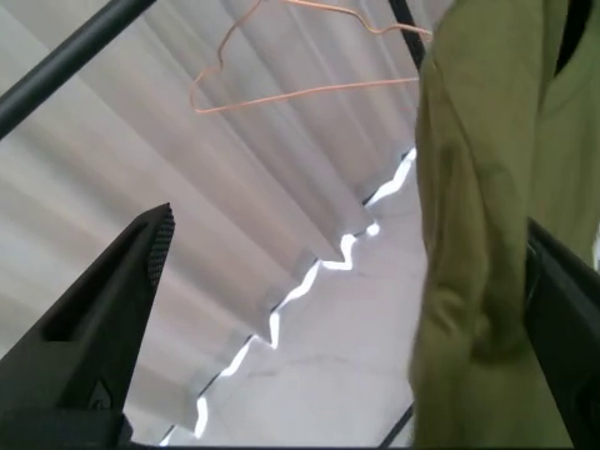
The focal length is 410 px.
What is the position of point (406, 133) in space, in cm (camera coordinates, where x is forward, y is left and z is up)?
(165.3, -43.4, 37.1)

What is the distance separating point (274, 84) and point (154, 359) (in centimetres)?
97.1

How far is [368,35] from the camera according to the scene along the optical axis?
1.376 m

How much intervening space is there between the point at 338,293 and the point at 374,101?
71.5 centimetres

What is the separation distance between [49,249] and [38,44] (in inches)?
19.45

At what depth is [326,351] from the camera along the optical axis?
4.439 feet

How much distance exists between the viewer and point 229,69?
1.145 m

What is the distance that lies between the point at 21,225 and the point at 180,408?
818mm

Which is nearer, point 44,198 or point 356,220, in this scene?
point 44,198

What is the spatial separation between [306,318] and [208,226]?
50.1 cm

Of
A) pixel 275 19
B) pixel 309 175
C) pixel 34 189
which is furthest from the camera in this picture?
pixel 309 175

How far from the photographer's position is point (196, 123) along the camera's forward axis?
1156 millimetres

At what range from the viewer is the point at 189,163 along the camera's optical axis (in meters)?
1.184

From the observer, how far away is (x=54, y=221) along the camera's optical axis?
1026 mm

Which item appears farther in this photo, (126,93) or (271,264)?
(271,264)

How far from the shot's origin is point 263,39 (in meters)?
1.180

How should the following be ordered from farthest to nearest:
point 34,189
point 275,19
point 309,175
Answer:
point 309,175
point 275,19
point 34,189

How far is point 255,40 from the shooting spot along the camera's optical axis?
1168 mm

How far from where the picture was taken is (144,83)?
103.7 cm

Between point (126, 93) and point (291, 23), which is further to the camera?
point (291, 23)

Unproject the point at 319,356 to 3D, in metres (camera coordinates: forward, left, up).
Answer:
(1.354, -0.065, -0.441)

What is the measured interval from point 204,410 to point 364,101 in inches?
49.80

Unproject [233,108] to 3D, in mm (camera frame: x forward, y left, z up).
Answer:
(1154, 189, 331)
